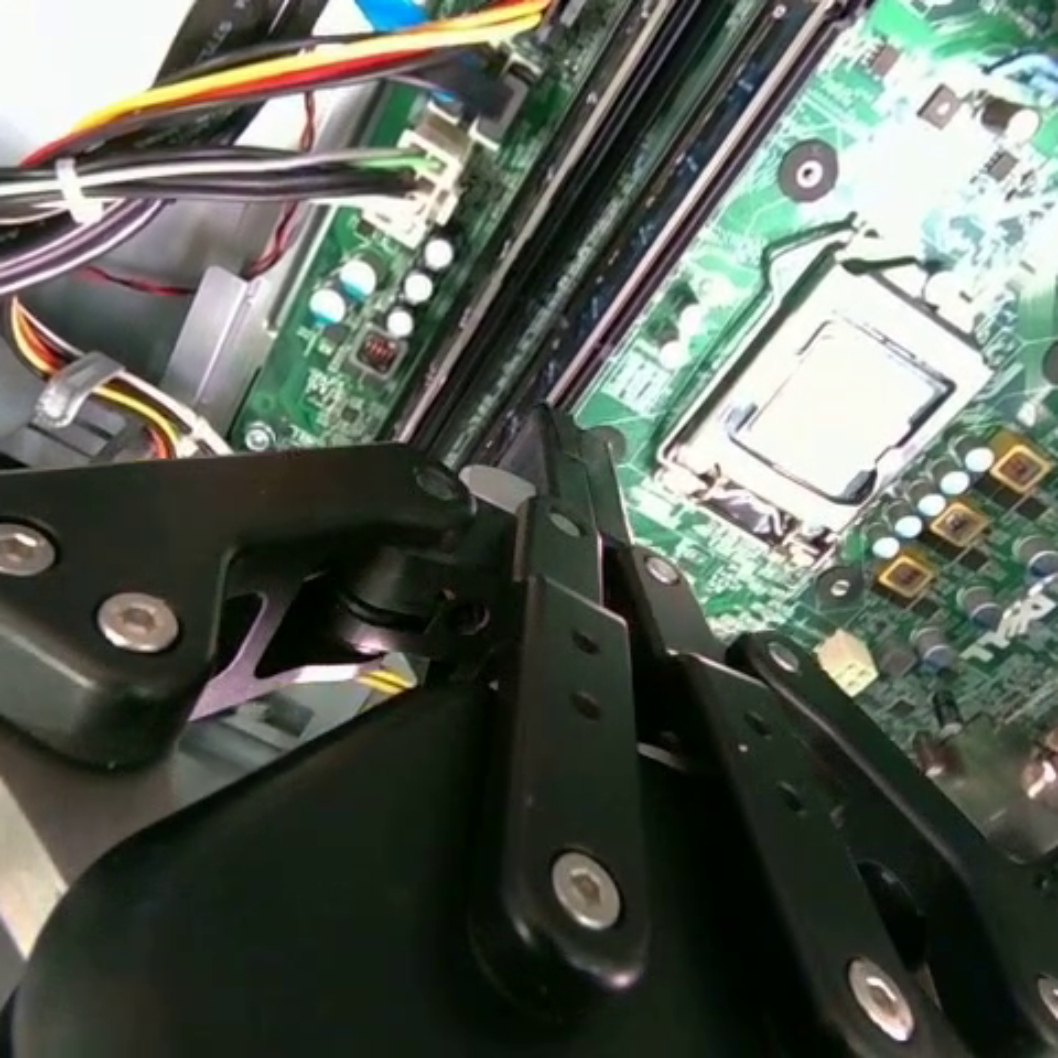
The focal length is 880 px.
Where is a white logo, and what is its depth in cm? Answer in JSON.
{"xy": [1034, 607], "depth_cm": 22.8}
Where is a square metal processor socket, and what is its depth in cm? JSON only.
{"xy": [854, 375], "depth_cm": 19.3}
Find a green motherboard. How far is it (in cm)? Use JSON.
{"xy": [902, 395], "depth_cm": 19.4}
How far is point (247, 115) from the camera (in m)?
0.139
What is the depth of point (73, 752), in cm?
6.9
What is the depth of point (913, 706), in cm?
25.0
